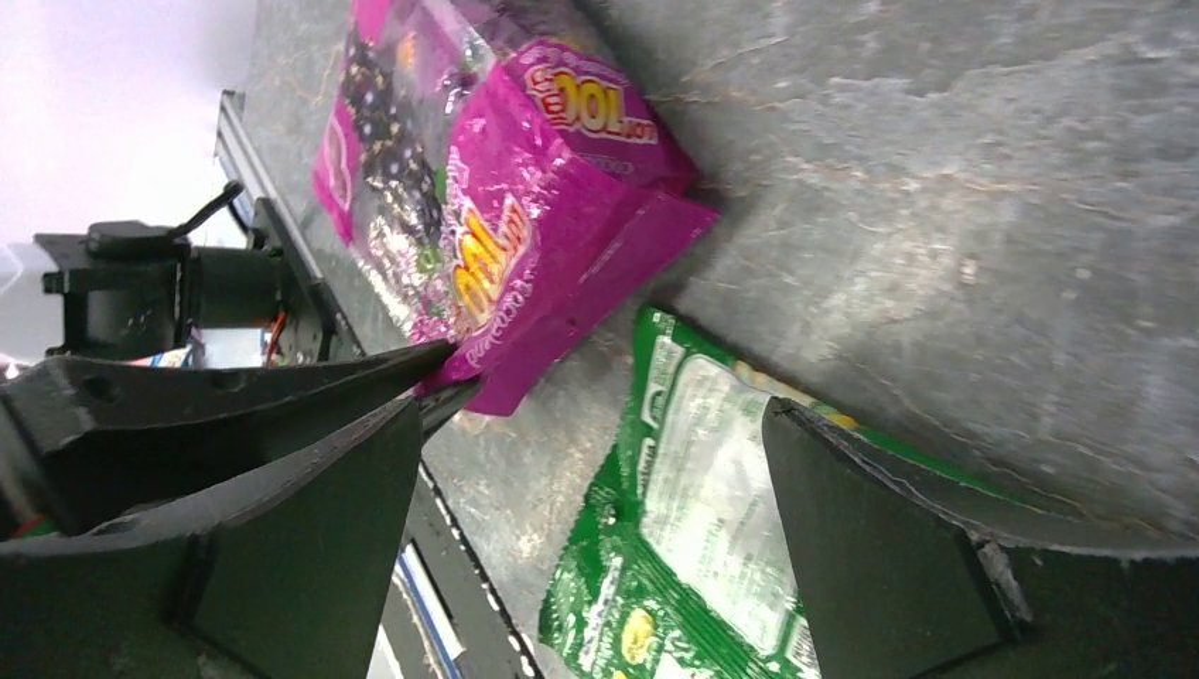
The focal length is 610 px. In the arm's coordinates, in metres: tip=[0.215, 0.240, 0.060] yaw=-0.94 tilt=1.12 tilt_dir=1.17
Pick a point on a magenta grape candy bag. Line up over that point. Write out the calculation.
Magenta grape candy bag: at (505, 170)
Spot straight below the gripper: (684, 399)
Offset right in the image ≈ -0.035 m
Offset up in the image ≈ 0.065 m
Image right, in the arm's axes = (cos(yaw), sin(yaw)) = (cos(-0.94), sin(-0.94)) = (0.590, -0.808)
Image up, in the arm's axes = (-sin(yaw), cos(yaw)) = (0.808, 0.590)
Move = offset right × image right + offset up × image up = -0.035 × (0.590, -0.808) + 0.065 × (0.808, 0.590) = (0.032, 0.067) m
Goal = tip + move = (0.215, 0.240) + (0.032, 0.067) = (0.247, 0.307) m
Distance to move = √(0.032² + 0.067²) = 0.074 m
Lined up already (within 0.02 m)? 0.074 ≥ 0.02, so no
